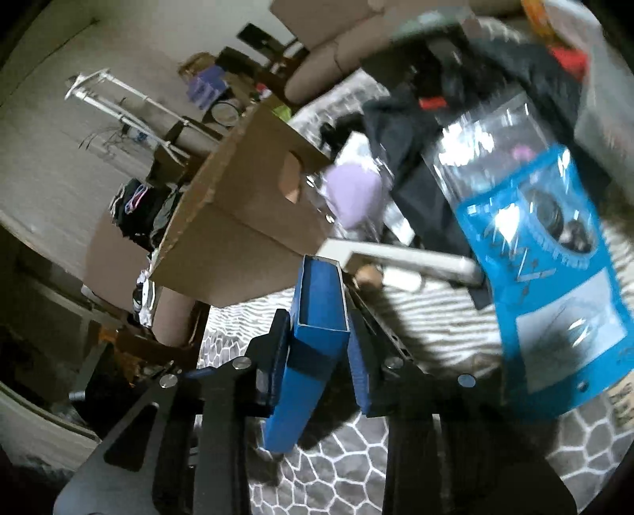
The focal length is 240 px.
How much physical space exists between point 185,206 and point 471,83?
498 millimetres

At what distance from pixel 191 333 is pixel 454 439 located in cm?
95.2

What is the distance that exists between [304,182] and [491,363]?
0.251 m

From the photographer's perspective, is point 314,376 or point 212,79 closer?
point 314,376

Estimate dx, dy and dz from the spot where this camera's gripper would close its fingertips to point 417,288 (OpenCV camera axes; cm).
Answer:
(8.1, -1.1, 5.4)

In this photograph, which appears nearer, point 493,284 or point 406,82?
point 493,284

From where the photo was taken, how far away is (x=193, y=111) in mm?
1571

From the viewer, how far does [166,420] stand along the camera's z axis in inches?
1.89

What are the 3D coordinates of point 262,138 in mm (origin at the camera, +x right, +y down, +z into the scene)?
(-57, -125, 238)

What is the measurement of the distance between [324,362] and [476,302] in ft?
0.381

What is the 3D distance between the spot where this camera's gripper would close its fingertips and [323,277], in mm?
27

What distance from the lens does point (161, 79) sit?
1.295m

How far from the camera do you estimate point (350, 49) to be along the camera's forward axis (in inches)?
28.99

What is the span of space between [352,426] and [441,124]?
25.4 centimetres

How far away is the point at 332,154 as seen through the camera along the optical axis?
13.03 inches

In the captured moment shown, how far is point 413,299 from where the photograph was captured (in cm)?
18.5

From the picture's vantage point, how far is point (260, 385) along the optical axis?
0.234 feet

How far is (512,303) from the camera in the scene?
4.38 inches

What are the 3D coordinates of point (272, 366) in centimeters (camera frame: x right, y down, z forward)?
(-1.5, 3.9, 7.9)

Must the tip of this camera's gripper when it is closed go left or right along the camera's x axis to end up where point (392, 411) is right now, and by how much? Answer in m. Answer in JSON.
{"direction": "right", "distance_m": 0.023}

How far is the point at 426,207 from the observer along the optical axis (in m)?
0.163

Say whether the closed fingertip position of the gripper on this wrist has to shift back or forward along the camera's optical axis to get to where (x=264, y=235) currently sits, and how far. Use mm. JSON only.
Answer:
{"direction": "forward", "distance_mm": 81}

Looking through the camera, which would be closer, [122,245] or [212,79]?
[122,245]

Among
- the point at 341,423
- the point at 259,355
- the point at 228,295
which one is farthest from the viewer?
the point at 228,295

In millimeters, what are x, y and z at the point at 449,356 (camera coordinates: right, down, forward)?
(94, 71, 143)

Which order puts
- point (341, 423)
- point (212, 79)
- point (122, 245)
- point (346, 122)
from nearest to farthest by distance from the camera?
point (341, 423) < point (346, 122) < point (122, 245) < point (212, 79)

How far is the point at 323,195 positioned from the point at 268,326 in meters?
0.179
